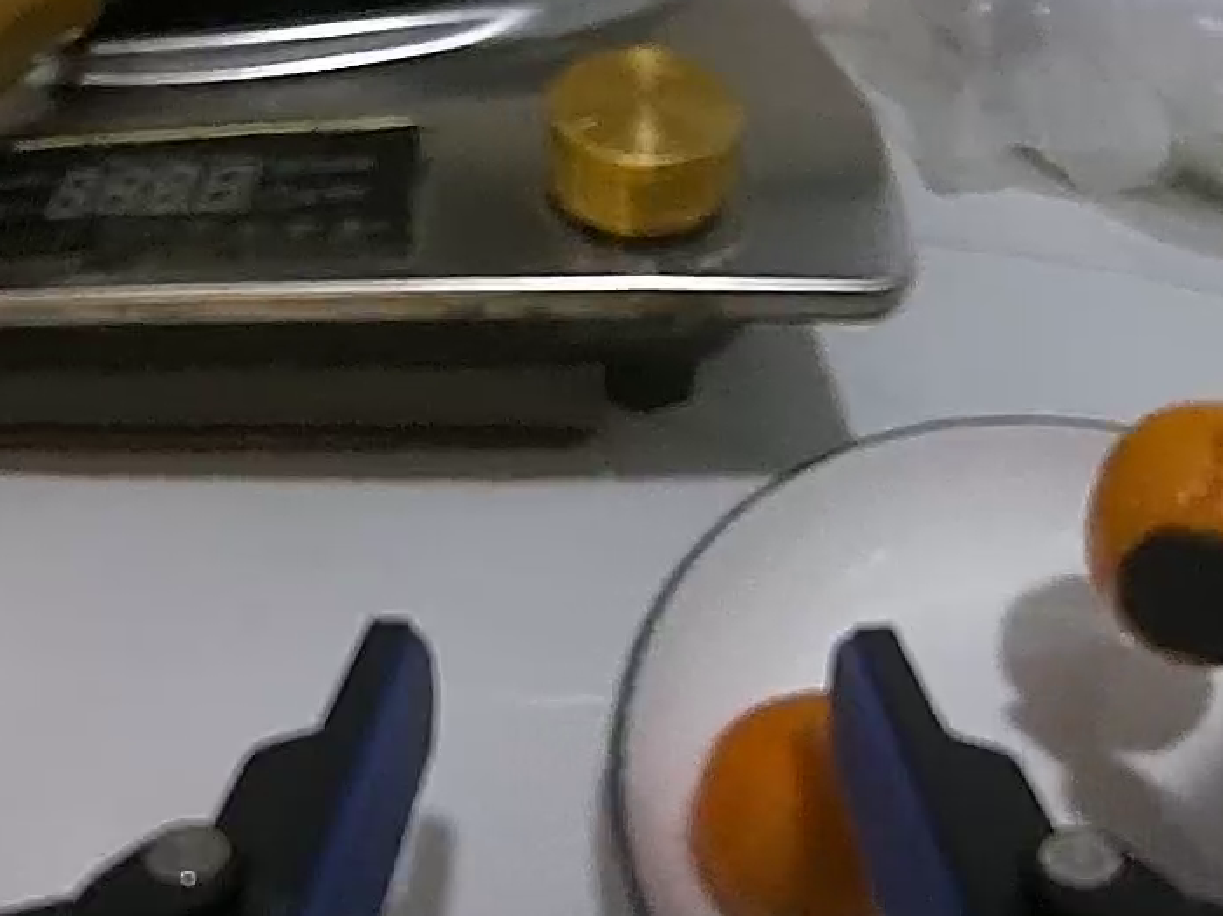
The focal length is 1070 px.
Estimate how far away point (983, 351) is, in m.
0.31
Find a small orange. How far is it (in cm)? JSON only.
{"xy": [773, 822], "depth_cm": 13.1}
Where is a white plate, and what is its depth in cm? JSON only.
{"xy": [808, 588], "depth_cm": 19.6}
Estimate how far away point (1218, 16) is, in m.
0.30
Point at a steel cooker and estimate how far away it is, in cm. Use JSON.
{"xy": [353, 241], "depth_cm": 20.8}
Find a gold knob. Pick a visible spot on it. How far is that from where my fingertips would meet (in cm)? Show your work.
Where the fingertips would meet: at (620, 666), depth ≈ 13.1 cm
Gold knob: at (648, 133), depth ≈ 19.6 cm
Forward = object depth − fingertip depth = 19.6 − 13.1 = 6.5 cm
Right of the fingertips ≈ 0.5 cm
Down from the fingertips ≈ -8.2 cm
Total distance = √(forward² + right² + down²) = √(6.5² + 0.5² + (-8.2)²) = 10.5 cm
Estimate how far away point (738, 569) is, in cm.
18.6
